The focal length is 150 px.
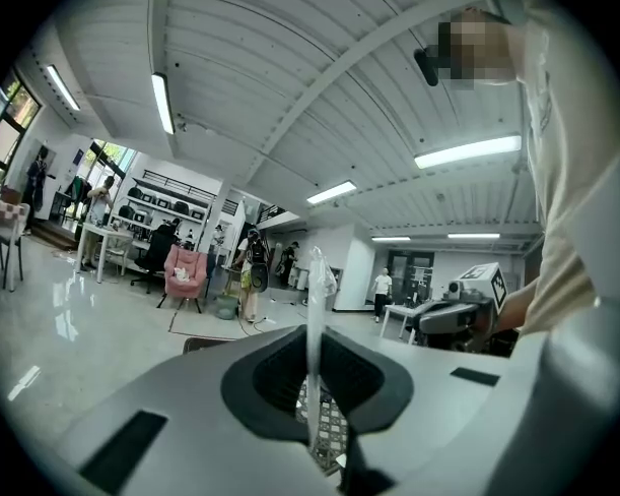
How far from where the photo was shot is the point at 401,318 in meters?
4.475

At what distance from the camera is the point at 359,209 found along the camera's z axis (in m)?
3.919

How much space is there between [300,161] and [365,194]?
4.878 ft

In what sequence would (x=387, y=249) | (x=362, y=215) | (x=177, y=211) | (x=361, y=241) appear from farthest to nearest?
(x=387, y=249) → (x=361, y=241) → (x=362, y=215) → (x=177, y=211)

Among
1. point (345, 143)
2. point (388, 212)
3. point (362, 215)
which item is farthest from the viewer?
point (362, 215)

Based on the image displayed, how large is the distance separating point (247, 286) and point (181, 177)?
8164mm

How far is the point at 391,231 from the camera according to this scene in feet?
14.741

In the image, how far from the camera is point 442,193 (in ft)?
7.264

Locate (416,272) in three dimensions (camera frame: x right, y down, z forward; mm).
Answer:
(4011, 923, 5020)

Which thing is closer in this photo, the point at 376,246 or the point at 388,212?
the point at 388,212

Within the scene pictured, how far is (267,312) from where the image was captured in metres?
2.952

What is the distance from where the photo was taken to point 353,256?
15.593ft

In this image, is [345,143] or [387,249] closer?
[345,143]

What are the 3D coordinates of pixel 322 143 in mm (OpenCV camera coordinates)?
(180, -1596, 2089)

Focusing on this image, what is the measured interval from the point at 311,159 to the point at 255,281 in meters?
2.280

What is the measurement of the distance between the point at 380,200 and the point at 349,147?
5.179ft

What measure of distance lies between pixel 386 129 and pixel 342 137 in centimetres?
60.7

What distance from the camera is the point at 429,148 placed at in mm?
1524

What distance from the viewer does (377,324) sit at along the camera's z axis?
3785 mm

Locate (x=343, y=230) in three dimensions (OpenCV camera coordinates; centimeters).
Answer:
(112.1, -60.0, 504.2)

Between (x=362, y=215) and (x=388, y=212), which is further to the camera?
(x=362, y=215)

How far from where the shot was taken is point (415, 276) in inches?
197.39

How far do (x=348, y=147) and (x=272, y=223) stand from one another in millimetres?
4544
